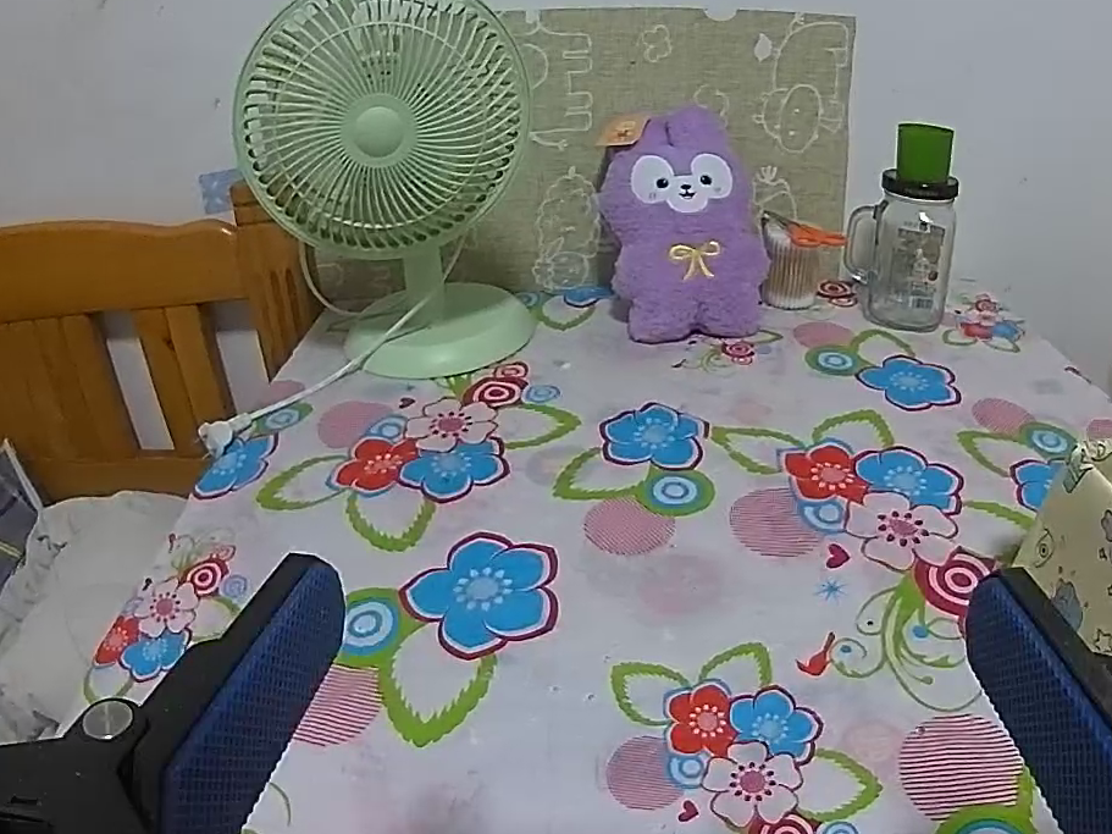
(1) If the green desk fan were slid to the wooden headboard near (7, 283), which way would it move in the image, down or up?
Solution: down
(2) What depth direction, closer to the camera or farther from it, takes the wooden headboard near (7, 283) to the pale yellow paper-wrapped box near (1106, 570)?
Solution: closer
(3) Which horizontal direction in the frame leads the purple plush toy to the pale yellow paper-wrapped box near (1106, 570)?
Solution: right
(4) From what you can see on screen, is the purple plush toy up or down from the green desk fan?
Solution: down
